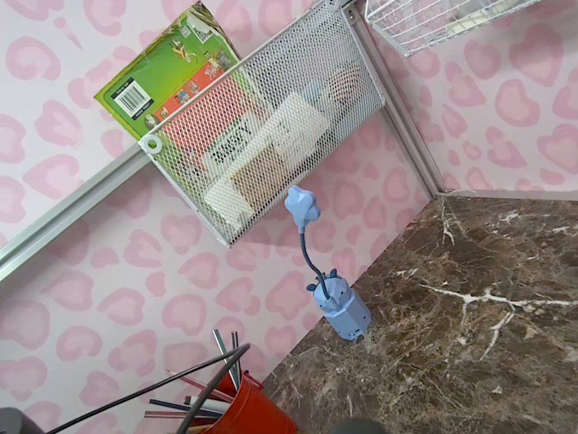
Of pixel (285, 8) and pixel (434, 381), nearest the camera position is pixel (434, 381).
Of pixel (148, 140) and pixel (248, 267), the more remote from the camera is pixel (248, 267).
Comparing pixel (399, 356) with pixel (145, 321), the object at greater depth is pixel (145, 321).
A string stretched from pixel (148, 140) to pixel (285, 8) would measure 13.4 inches.
